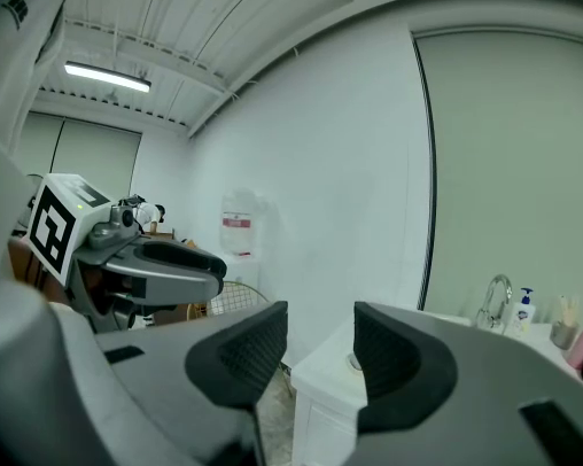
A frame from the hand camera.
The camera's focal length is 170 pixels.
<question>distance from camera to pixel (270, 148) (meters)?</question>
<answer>The depth is 1.338 m.</answer>
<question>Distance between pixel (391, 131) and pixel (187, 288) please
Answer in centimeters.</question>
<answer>Roughly 93.8 cm.</answer>
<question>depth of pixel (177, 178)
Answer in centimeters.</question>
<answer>Roughly 325.7 cm.</answer>
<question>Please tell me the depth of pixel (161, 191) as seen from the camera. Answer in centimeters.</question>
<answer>Looks like 310.5 cm.</answer>
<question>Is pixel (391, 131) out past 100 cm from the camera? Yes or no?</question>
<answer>No.</answer>
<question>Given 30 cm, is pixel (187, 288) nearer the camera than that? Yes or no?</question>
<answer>Yes.</answer>
